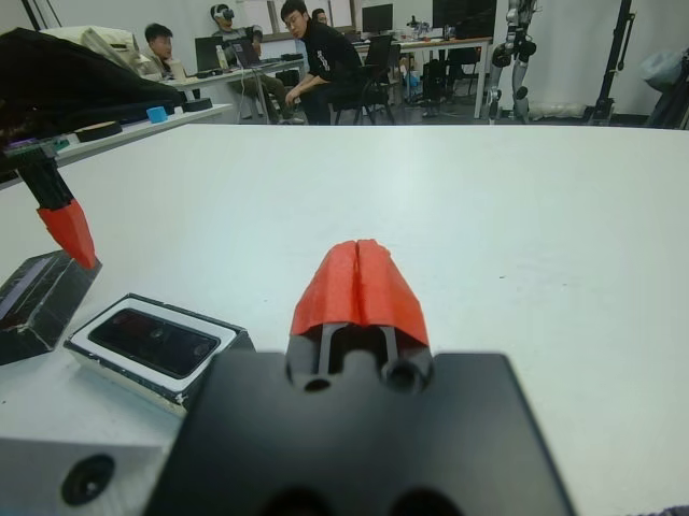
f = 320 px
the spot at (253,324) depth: 21.2cm
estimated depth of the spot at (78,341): 18.6cm
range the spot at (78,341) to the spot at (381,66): 317.3cm
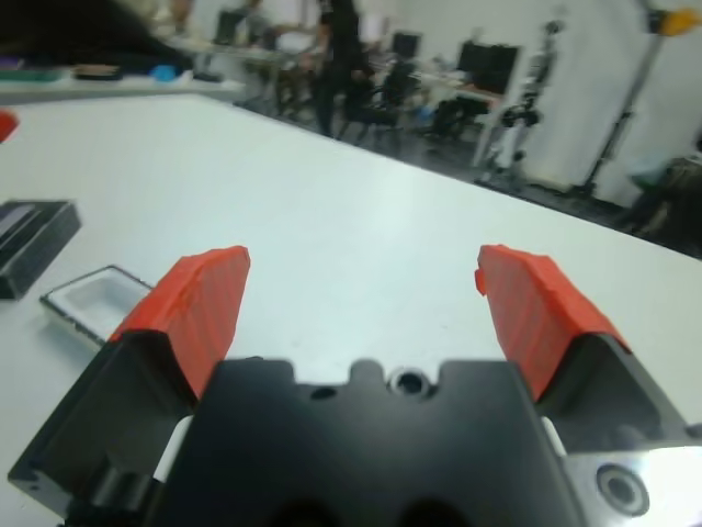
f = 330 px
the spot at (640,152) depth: 243.9cm
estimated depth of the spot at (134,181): 39.2cm
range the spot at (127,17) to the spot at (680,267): 151.2cm
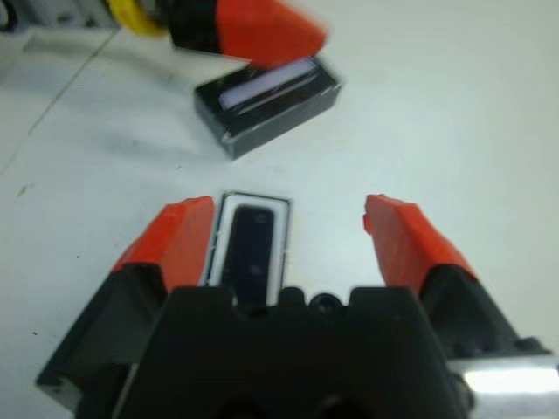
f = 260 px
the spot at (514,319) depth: 20.9cm
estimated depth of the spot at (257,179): 20.5cm
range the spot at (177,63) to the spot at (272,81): 9.1cm
